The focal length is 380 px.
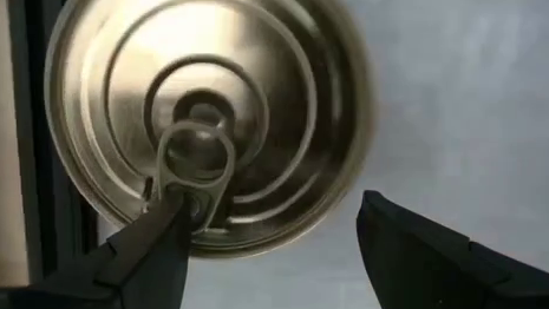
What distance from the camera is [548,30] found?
136 millimetres

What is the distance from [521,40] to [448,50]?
24 millimetres

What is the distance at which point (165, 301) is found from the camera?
8.0cm

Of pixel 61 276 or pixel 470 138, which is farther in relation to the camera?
pixel 470 138

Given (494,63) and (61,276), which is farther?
(494,63)

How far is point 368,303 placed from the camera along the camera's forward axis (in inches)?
6.69

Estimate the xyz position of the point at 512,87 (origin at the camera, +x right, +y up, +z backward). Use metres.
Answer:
(0.084, 0.024, -0.142)

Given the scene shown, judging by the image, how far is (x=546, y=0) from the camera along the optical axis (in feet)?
0.438

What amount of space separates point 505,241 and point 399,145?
0.058 m

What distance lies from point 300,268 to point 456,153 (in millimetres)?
77

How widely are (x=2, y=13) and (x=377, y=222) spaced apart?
0.149 metres

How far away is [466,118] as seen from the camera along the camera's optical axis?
0.146m

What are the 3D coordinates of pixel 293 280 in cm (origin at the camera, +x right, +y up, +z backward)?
(0.8, -5.4, -16.8)

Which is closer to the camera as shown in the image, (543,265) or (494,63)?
(494,63)

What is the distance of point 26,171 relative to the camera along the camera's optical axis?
140mm

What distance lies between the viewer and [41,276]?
6.03 inches

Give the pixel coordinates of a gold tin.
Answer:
[208,124]

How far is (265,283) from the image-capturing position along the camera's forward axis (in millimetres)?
169
